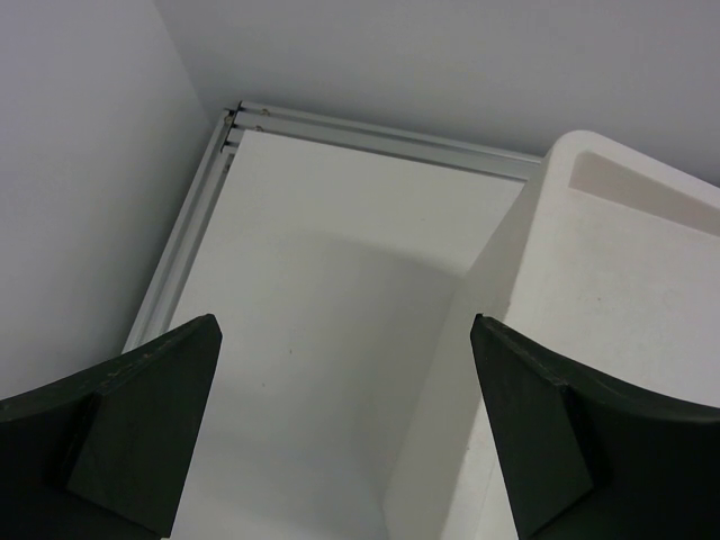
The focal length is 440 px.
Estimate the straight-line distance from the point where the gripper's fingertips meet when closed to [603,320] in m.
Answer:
0.175

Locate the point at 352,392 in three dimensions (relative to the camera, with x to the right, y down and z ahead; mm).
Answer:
(-12, 129, 465)

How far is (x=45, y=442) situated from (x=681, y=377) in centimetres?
28.4

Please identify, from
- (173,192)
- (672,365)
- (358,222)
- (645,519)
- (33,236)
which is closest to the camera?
(645,519)

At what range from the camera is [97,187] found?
0.492 meters

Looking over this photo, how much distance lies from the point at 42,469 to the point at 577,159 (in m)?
0.266

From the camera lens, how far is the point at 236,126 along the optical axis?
62.0cm

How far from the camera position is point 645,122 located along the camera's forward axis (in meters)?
0.515

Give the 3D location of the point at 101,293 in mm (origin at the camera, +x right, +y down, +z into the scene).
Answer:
(-319, 28, 532)

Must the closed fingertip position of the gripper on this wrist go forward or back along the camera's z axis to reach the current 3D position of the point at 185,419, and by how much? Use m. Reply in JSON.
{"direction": "back", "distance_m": 0.028}

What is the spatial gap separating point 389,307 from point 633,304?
0.278 meters

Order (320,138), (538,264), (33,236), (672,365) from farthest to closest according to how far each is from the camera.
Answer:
(320,138) → (33,236) → (672,365) → (538,264)

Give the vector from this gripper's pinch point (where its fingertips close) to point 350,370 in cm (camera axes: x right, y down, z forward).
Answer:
(-0.8, 8.9, 32.4)

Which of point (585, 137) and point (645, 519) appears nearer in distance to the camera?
point (645, 519)

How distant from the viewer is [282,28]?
516mm

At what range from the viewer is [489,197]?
0.554 metres

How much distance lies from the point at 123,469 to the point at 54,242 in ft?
1.487

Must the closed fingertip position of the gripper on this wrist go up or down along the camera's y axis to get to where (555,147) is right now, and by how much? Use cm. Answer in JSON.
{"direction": "up", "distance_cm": 8.7}

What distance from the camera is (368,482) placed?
43.4 centimetres

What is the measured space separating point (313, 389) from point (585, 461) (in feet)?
1.354

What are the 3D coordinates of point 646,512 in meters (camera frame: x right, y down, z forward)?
(0.040, 0.035, 0.062)

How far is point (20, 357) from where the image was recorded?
43.7 cm

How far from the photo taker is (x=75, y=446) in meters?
0.076

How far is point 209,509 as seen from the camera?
42.2cm

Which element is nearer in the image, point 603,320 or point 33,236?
point 603,320

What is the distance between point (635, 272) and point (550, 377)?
0.212m

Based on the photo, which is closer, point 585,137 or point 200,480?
point 585,137
